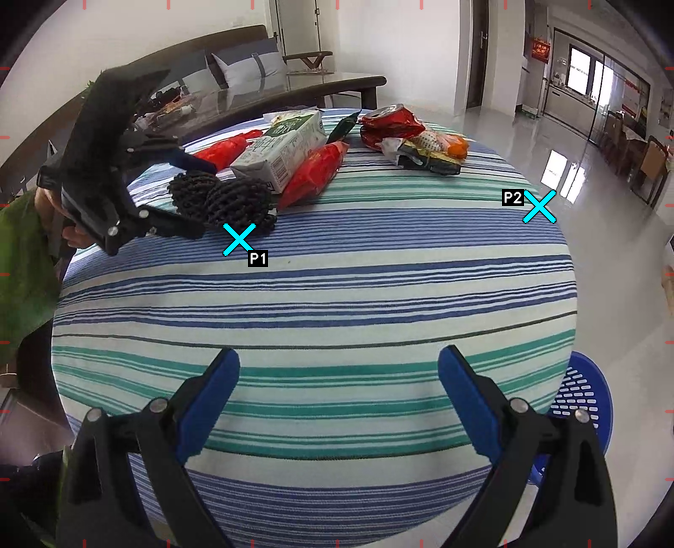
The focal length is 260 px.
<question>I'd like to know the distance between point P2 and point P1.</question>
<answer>Somewhere around 326 millimeters.</answer>
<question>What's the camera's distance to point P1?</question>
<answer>About 207 millimeters.</answer>
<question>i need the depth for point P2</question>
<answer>It's 225 millimeters away.</answer>
